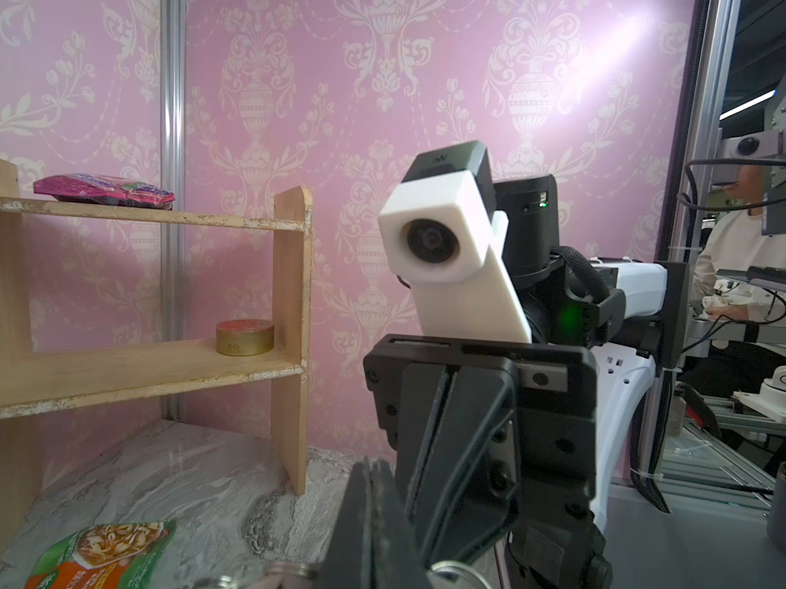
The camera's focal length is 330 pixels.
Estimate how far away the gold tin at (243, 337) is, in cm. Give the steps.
Real size ≈ 9.3 cm
Edge pixels: (216, 337), (273, 337)
Size in the image = 273 − 216 = 57 px
Distance from the camera = focal length × real size / size in the image = 330 × 9.3 / 57 = 53.8 cm
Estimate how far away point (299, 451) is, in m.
0.555
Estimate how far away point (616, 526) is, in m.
0.530
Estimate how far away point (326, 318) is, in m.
0.735
